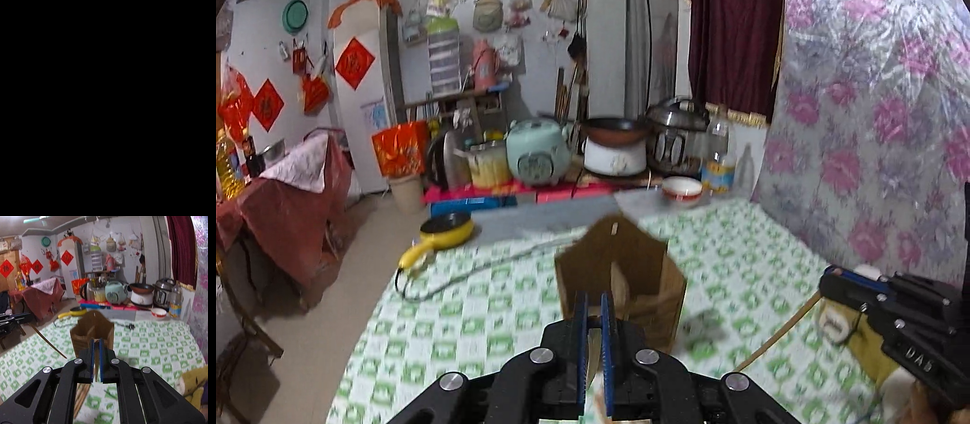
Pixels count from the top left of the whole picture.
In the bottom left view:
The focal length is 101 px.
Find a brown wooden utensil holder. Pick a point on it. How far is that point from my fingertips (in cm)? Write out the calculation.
Where the fingertips would meet: at (98, 343), depth ≈ 12.9 cm
Brown wooden utensil holder: at (93, 329), depth ≈ 35.7 cm
Forward = object depth - fingertip depth = 35.7 - 12.9 = 22.8 cm
Right of the fingertips ≈ -1.3 cm
Down from the fingertips ≈ 1.1 cm
Total distance = √(forward² + right² + down²) = √(22.8² + (-1.3)² + 1.1²) = 22.9 cm
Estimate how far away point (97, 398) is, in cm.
22.2
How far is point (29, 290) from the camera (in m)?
1.309
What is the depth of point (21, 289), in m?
1.295
